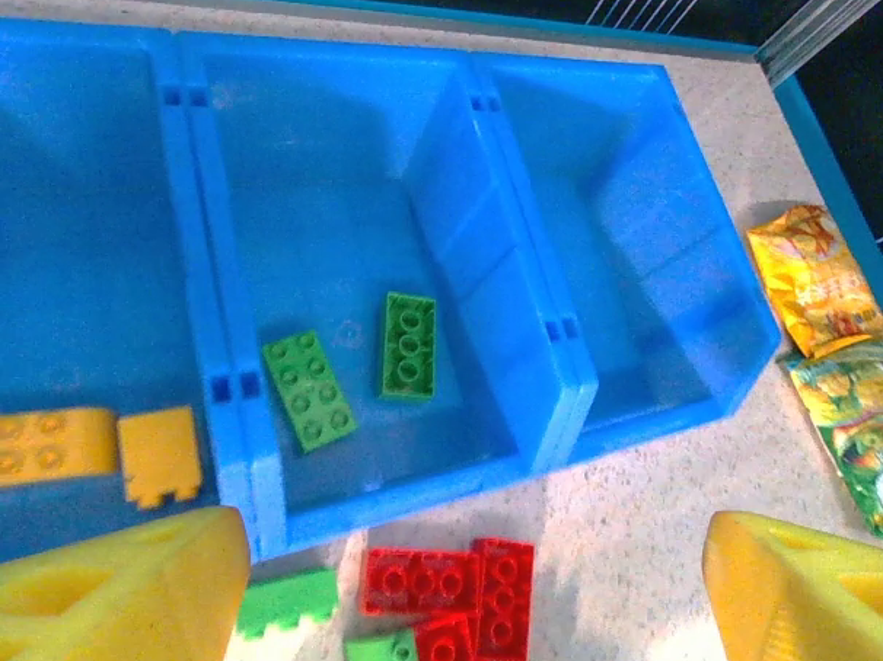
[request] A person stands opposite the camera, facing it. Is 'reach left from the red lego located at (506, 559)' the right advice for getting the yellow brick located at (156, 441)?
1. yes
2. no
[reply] 2
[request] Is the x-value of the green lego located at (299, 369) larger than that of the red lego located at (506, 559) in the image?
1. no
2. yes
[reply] 1
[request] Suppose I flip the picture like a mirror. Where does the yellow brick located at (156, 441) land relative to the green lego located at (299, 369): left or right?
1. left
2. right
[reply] 2
